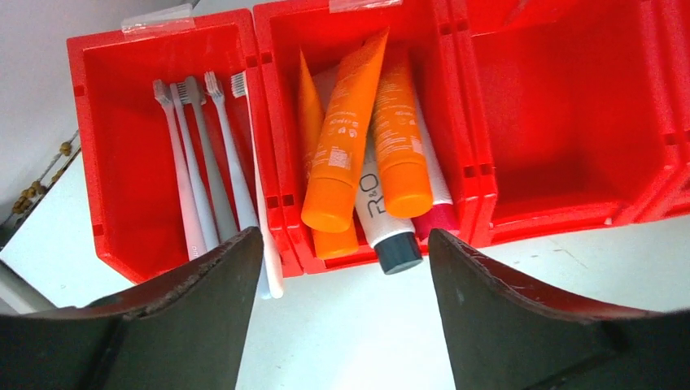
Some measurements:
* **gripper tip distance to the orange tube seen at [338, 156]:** 6.7 centimeters
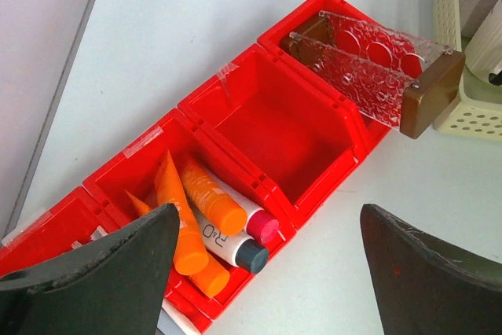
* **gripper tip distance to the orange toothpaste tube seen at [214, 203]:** 16.8 centimeters
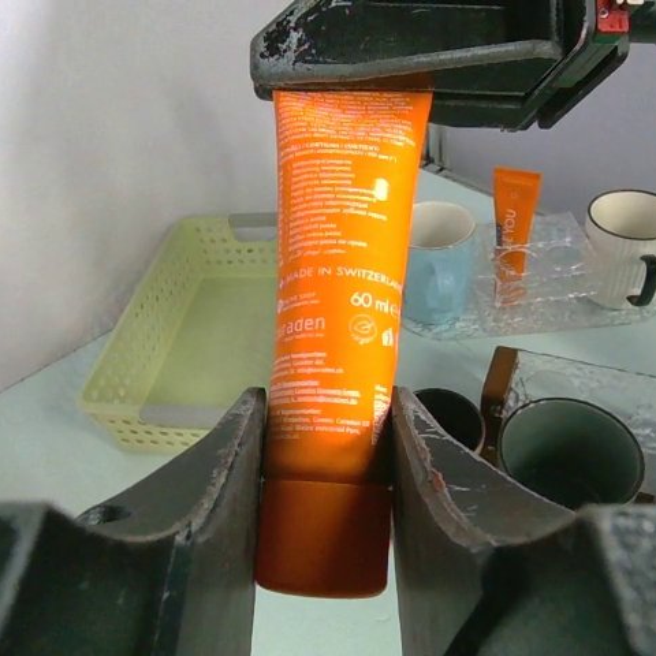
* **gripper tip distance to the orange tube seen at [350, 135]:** 6.8 centimeters
